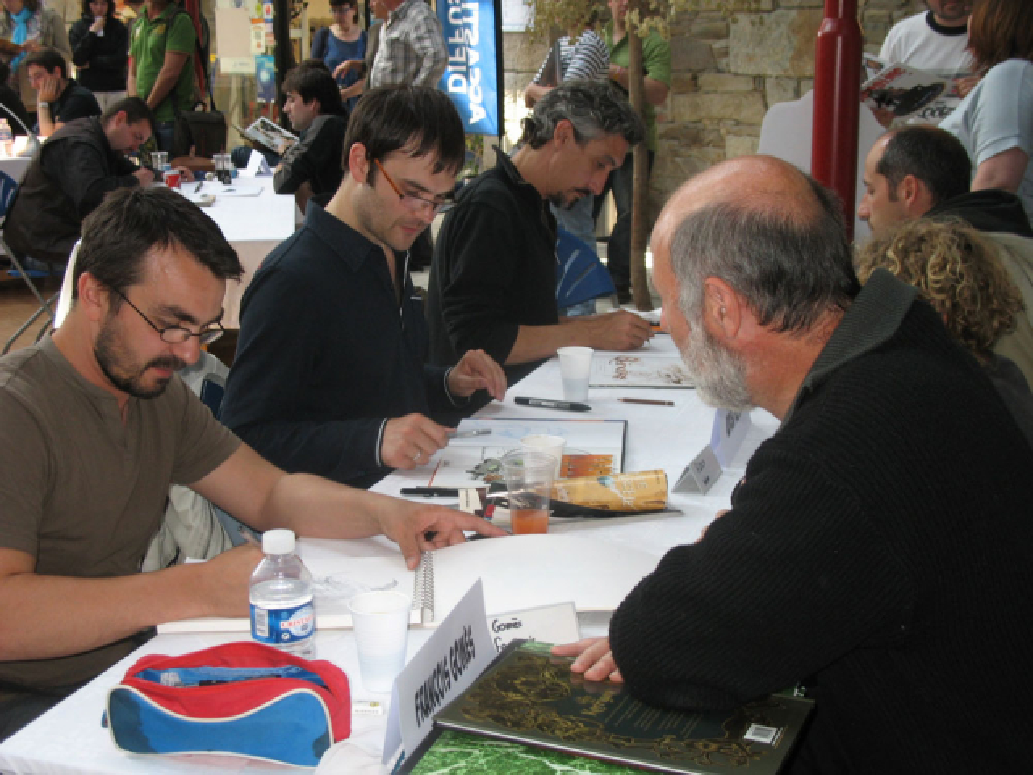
- camera to the spiral notebook distance pls
- 1.67 meters.
- I'm wondering how far the name card on table seen at <439, 672> is from the eyeglasses with thin frame seen at <178, 330>.
- 0.64 meters.
- Give the depth of the plastic water bottle seen at <283, 598> relative to the camera.
- 1.49 meters.
- What is the distance between the camera and the red and blue bag?
- 1.33 meters.
- Could you estimate how far point <136, 425> is from the camera?
- 1.85 meters.
- Estimate how far from the lens the name card on table seen at <439, 672> is.
- 1.33 meters.
